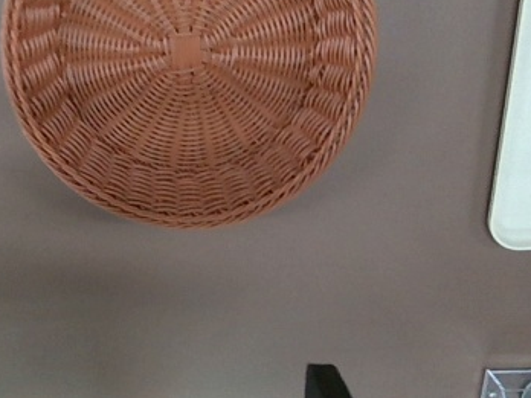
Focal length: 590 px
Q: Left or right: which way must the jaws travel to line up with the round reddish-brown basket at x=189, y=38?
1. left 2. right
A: 2
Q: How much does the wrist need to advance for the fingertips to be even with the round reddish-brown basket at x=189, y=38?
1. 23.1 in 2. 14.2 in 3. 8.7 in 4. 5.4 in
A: 2
